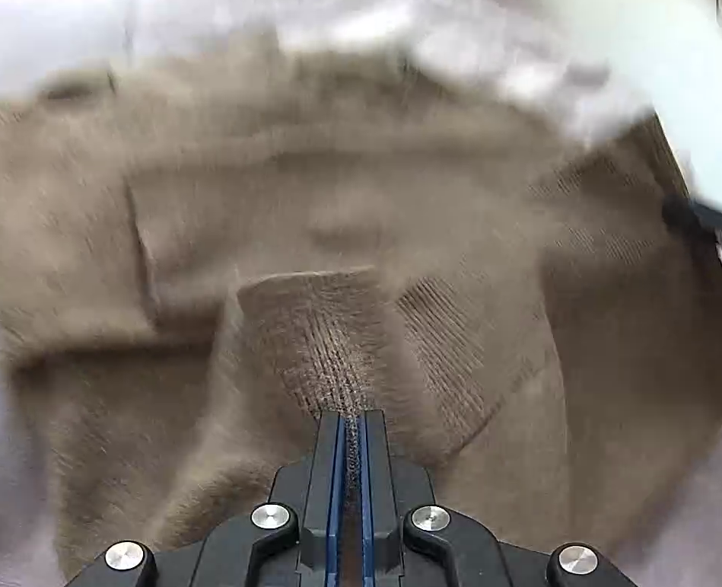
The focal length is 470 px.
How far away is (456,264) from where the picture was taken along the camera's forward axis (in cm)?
22.9

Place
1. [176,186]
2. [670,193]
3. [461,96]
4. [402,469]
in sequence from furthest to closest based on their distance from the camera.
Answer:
[461,96] → [670,193] → [176,186] → [402,469]

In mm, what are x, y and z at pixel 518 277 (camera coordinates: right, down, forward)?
(78, -8, 224)

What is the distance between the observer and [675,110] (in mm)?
1099

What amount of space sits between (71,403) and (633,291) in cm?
27.6

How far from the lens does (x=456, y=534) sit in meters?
0.069

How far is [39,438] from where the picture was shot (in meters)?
0.136

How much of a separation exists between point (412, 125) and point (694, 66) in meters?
1.286

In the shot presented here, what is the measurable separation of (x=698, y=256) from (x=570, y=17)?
4.899 ft

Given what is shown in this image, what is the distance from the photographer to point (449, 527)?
0.070 m

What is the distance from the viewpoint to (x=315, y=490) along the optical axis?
8.2 cm

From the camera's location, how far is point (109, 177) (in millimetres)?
192

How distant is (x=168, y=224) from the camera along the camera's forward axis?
191mm

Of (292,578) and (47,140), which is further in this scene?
(47,140)

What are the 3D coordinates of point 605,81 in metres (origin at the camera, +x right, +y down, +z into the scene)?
(0.348, -0.302, 0.556)

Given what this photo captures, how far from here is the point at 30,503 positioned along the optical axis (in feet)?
0.407

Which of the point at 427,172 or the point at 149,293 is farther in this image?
the point at 427,172

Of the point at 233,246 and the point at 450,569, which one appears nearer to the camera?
the point at 450,569

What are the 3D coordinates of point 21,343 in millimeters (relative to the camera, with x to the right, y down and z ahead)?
(-126, 18, 142)

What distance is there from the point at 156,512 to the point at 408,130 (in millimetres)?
278

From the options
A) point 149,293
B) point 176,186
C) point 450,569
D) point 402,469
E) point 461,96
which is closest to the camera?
point 450,569

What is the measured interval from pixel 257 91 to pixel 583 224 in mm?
208

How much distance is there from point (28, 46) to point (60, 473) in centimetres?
27.3
